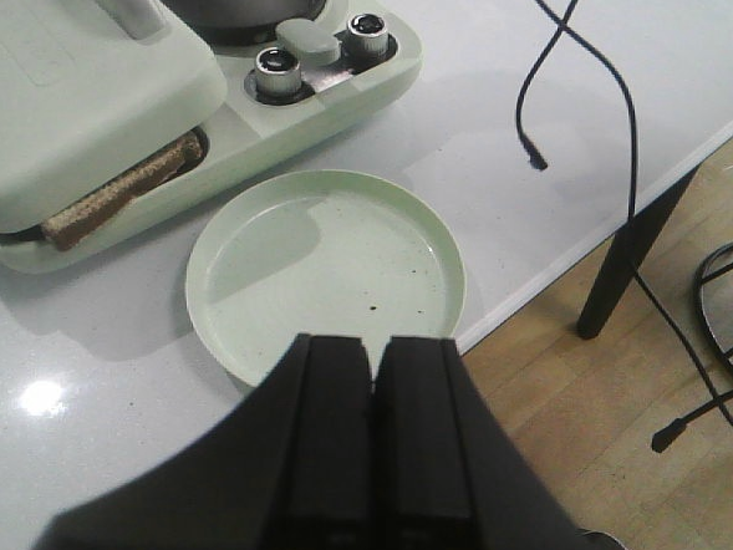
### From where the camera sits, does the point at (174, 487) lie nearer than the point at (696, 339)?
yes

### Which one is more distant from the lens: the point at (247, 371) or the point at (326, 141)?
the point at (326, 141)

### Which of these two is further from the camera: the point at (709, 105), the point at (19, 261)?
the point at (709, 105)

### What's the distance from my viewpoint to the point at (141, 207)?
391 mm

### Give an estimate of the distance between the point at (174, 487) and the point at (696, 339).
1454 mm

